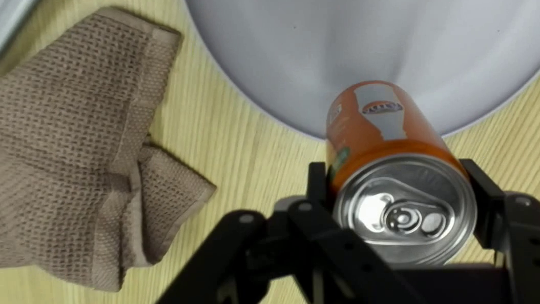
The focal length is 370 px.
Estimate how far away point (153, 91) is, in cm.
27.3
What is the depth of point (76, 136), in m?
0.254
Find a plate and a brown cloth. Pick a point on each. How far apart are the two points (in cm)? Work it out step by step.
Plate: at (452, 38), depth: about 26.4 cm
Brown cloth: at (94, 166), depth: about 26.2 cm
Gap across the image: about 26.7 cm
Depth gap = 26.4 - 26.2 = 0.2 cm
Distance = sqrt(gap across the image^2 + depth gap^2) = sqrt(26.7^2 + 0.2^2) = 26.7 cm
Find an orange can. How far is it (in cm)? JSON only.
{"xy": [396, 166], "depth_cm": 13.5}
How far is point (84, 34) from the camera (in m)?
0.244
